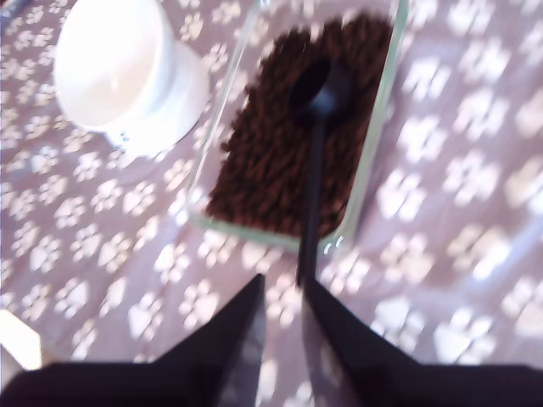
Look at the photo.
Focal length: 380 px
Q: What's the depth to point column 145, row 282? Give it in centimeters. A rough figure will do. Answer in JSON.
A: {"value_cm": 31}
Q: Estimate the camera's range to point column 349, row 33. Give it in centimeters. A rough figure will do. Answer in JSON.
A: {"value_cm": 28}
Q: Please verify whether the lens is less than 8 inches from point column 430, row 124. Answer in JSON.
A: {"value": false}
